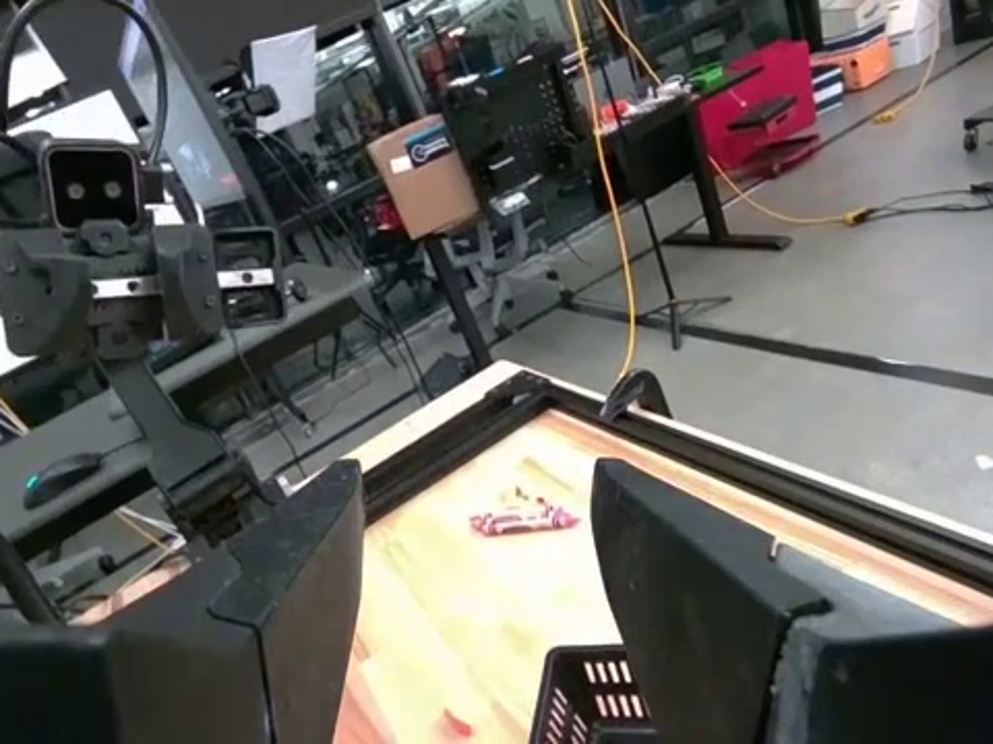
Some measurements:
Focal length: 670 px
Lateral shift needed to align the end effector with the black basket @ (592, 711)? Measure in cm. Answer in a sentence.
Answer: To be in line with the black basket @ (592, 711), the fingertips should slide 8.8cm right.
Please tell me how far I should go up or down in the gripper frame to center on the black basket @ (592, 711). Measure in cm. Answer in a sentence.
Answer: The up/down move of the end effector in its own frame that lines it up with the black basket @ (592, 711) is 27.1cm down.
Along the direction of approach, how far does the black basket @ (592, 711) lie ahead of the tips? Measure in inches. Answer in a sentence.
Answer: In the pointing direction, the distance still to close between the jaws and the black basket @ (592, 711) is 7.9in.
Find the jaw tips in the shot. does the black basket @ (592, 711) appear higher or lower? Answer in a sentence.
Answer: In the shot, the black basket @ (592, 711) appears lower than the jaw tips.
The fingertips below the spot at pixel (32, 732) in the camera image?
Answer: No.
